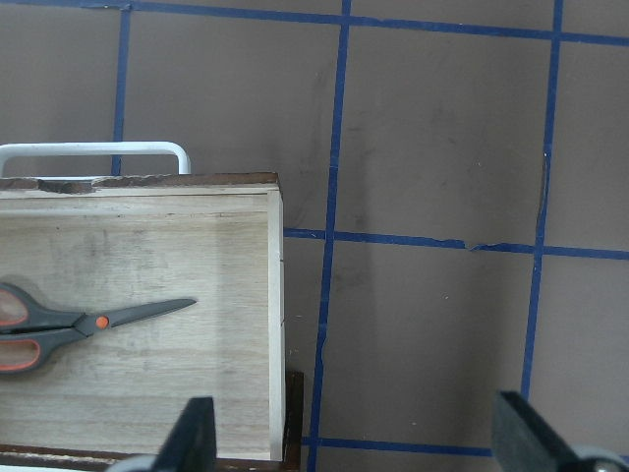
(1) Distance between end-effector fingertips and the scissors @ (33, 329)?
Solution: 33.7 cm
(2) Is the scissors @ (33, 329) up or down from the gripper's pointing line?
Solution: down
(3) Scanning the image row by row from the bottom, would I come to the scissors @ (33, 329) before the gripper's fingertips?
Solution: no
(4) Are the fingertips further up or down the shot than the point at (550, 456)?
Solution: up
